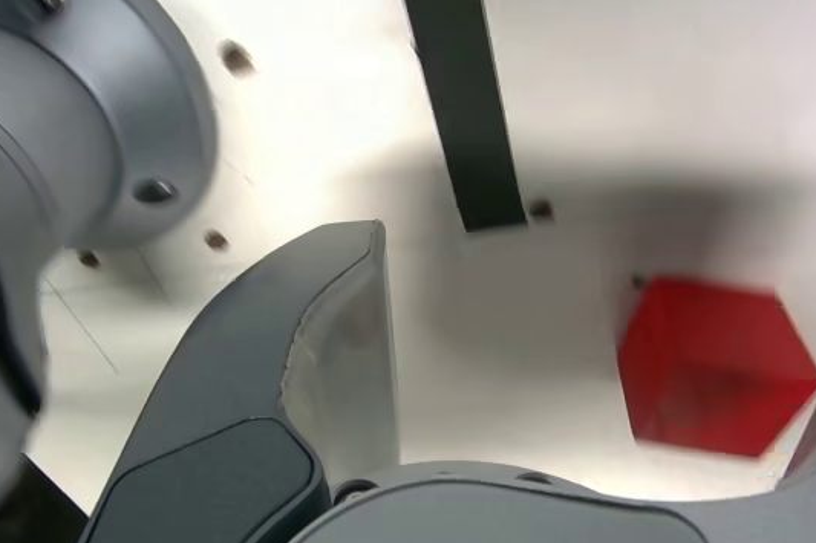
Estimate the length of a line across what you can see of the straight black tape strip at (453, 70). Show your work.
Real size: about 1.9 cm
Edge pixels: (424, 76), (493, 62)
Size in the image = sqrt((493 - 424)^2 + (76 - 62)^2) = 70 px
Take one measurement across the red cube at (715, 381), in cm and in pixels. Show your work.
Real size: about 5.3 cm
Edge pixels: (703, 450), (733, 286)
Size in the image = sqrt((733 - 703)^2 + (450 - 286)^2) = 167 px
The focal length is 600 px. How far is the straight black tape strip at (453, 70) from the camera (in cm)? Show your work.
Distance = focal length * real size / size in the image = 600 * 1.9 / 70 = 16.3 cm
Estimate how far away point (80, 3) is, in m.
0.159
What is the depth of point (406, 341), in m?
0.237
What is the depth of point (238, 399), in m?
0.079
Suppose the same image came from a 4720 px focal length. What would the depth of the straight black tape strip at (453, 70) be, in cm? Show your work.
Distance = focal length * real size / size in the image = 4720 * 1.9 / 70 = 128.1 cm
